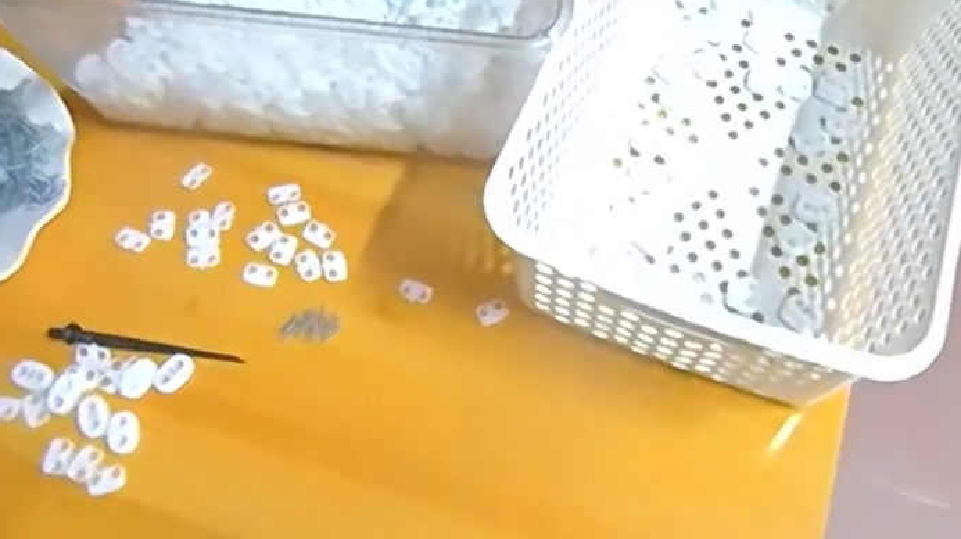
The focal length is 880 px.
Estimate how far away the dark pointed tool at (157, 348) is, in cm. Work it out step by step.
Edge pixels: (46, 332), (238, 356)
Real size across the line of sight ≈ 10.5 cm
Size in the image = √((238 − 46)² + (356 − 332)²) = 193 px
Depth = focal length × real size ÷ size in the image = 880 × 10.5 ÷ 193 = 47.9 cm
